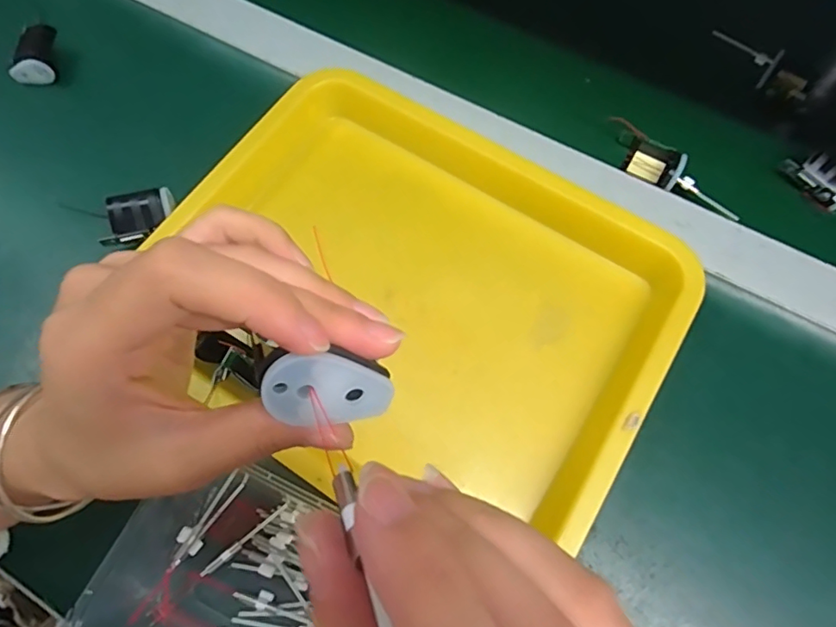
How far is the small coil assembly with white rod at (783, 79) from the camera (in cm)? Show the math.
Edge pixels: (712, 31), (805, 99)
Physical size ≈ 9.8 cm
Apparent size = √((805 - 712)² + (99 - 31)²) = 115 px
Focal length ≈ 530 px
Distance from the camera = focal length × physical size / apparent size = 530 × 9.8 / 115 = 45.2 cm
